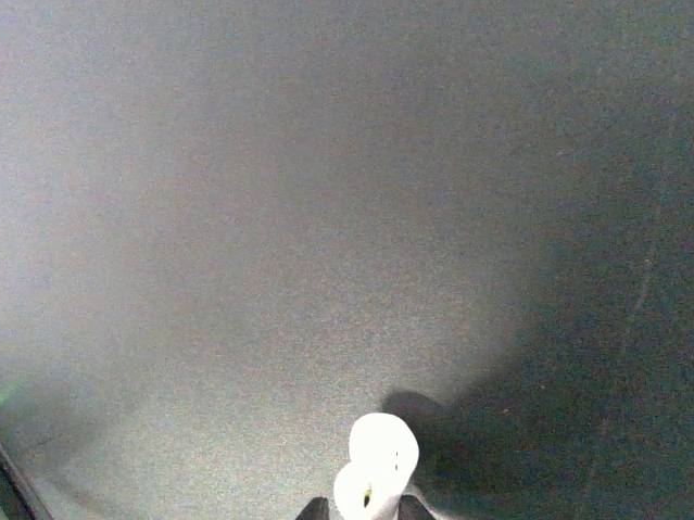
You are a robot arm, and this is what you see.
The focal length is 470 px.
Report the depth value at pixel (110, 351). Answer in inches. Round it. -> 8 inches
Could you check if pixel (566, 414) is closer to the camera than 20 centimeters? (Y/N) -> Y
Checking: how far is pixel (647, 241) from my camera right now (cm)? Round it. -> 9 centimeters
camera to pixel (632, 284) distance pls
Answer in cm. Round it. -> 9 centimeters
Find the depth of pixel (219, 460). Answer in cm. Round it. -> 16 centimeters
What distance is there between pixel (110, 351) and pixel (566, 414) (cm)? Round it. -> 17 centimeters
